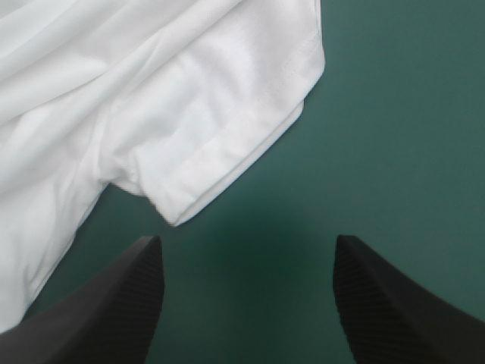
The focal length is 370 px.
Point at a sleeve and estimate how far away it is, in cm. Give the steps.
Position in the image: (198, 113)
Edges: (156, 36), (268, 147)
Span in the image = sqrt((268 - 156)^2 + (147 - 36)^2) = 158 px
Real span ≈ 9.2 cm
Depth = focal length * real span / span in the image = 370 * 9.2 / 158 = 21.5 cm
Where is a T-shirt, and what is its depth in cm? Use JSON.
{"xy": [154, 98], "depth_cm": 22.2}
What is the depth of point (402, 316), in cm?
7.5
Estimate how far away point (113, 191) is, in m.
0.226
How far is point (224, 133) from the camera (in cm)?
22.6
